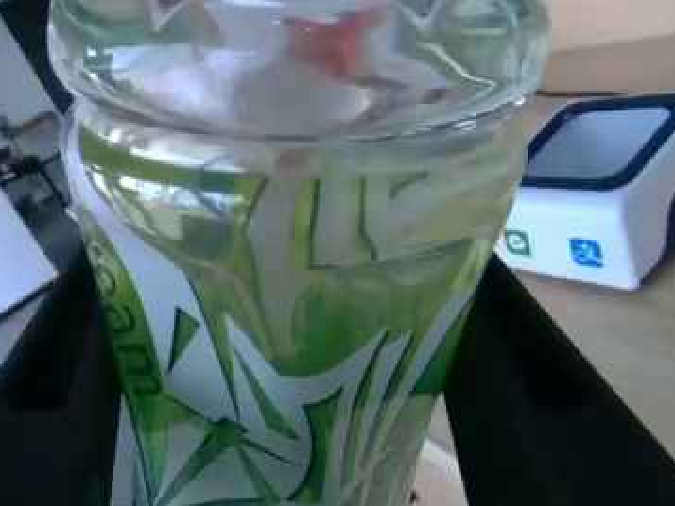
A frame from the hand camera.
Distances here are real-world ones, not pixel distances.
The distance of point <598, 320> from point <636, 327> is about two centimetres.
By my estimate, point <628, 333> is thirty-five centimetres from the camera.
The depth of point <519, 255> is forty-two centimetres.
